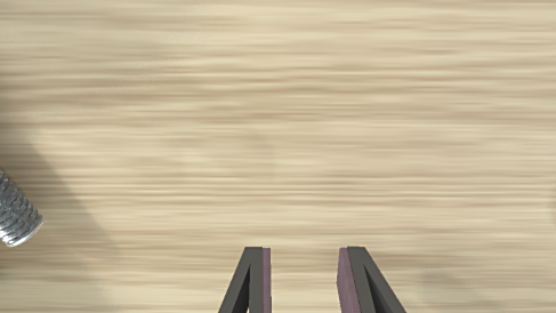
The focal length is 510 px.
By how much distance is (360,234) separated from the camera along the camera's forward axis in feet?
0.502

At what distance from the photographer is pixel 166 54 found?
12.2 cm

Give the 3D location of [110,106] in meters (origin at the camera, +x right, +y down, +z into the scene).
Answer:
(-0.043, -0.013, 0.129)

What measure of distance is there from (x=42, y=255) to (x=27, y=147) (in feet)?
0.126

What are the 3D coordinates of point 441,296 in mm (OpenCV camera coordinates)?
(53, 45, 167)

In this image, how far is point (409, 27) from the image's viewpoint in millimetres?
120

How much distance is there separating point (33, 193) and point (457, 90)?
4.66 inches

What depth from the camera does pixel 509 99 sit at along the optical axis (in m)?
0.131

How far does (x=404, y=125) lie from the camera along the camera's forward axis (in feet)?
0.440

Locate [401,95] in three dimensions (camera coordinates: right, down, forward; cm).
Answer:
(3.1, -1.5, 13.0)

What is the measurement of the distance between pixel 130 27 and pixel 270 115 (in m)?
0.040

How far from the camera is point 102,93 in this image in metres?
0.127

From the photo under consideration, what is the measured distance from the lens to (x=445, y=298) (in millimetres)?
168

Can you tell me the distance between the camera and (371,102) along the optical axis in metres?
0.130

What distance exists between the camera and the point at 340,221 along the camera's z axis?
0.492ft
